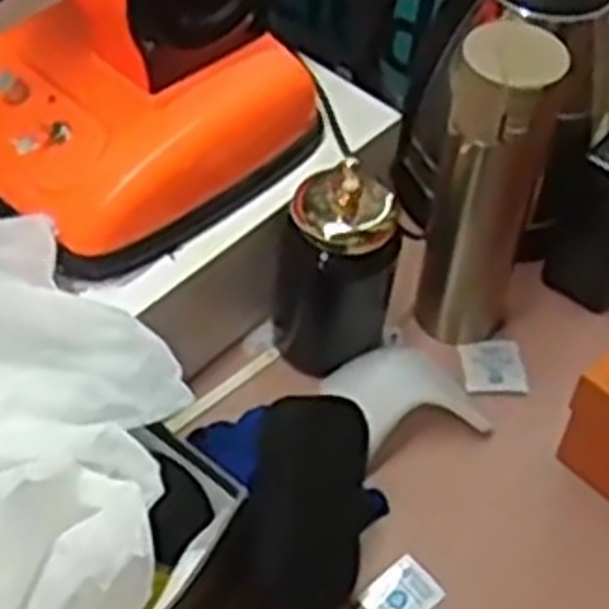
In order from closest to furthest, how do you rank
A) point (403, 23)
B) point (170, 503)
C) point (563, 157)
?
point (170, 503) < point (563, 157) < point (403, 23)

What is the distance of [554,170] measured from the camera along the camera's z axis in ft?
2.716

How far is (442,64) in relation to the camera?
834mm

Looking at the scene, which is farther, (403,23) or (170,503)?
(403,23)

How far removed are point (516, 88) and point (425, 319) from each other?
0.755ft

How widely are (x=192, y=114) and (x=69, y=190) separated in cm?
9.1

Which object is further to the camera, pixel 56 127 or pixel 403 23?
pixel 403 23

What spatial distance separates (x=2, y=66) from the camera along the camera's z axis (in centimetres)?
74.1

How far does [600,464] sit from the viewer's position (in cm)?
76.2

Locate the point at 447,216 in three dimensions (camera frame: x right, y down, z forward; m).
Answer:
(0.097, -0.059, 0.799)

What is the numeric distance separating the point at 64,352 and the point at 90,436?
2.25 inches

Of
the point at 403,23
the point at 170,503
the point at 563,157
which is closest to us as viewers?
the point at 170,503

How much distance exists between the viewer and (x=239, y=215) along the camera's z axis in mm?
791

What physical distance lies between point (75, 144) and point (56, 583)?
0.880 ft

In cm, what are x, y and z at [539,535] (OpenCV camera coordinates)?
(14.9, 14.7, 75.1)

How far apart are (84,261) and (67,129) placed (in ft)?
0.262

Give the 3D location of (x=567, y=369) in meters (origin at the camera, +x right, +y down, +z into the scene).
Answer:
(0.202, 0.050, 0.907)

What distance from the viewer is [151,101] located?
720mm

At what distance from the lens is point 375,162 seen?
848mm

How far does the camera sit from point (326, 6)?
980mm

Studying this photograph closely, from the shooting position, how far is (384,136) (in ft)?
2.762

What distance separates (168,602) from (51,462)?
0.326 feet
